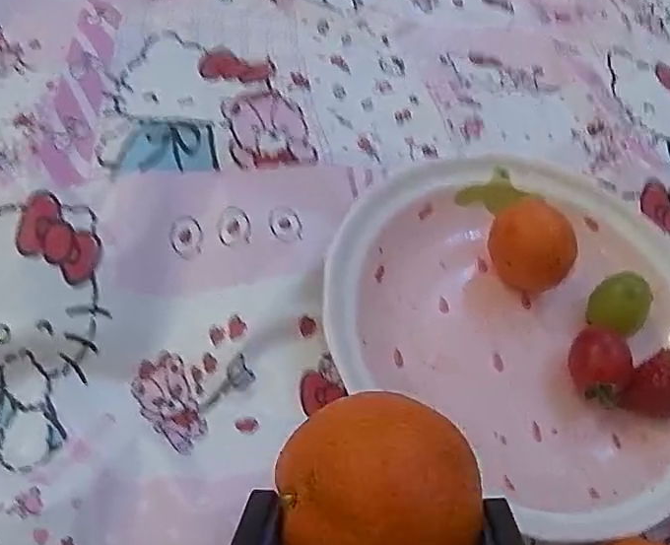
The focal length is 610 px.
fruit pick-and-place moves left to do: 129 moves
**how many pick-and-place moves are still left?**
129 moves

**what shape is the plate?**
round

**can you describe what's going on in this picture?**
a gripper is holding an orange fruit near a pink plate with a few pieces of fruit on it, including orange, green and red ones. it's all above a pink and white cloth covered in cartoon cats with red bows.

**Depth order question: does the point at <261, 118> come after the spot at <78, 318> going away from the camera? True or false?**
True

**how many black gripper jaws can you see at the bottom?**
two

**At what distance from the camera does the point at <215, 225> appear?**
Approx. 27.2 cm

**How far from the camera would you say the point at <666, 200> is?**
Approx. 31.5 cm

